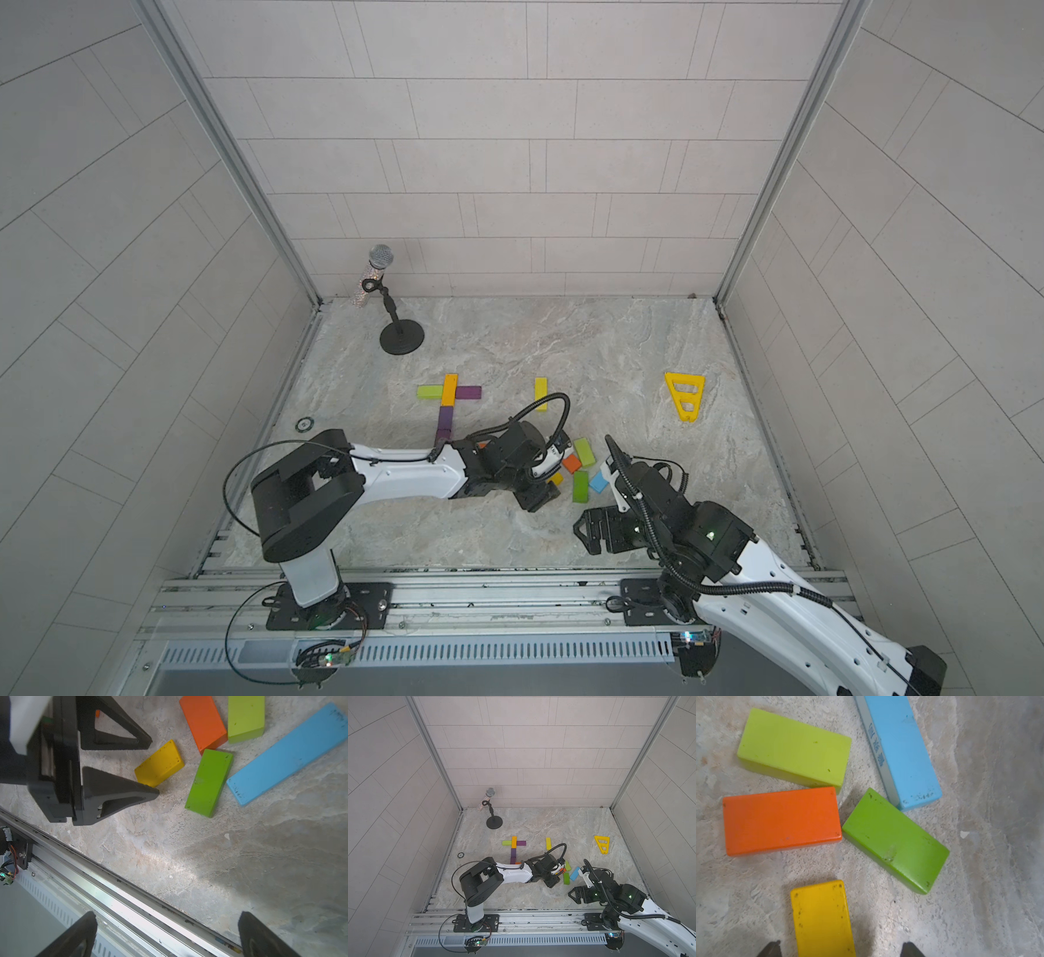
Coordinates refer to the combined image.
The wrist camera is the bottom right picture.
1. From this photo, how wide is the orange block at (x=781, y=821)?
around 2.8 cm
2. What is the longest dimension of the orange block at (x=781, y=821)?
around 5.6 cm
3. Checking: how far is the flat rectangular yellow block at (x=824, y=917) from the orange block at (x=781, y=821)?
around 5.0 cm
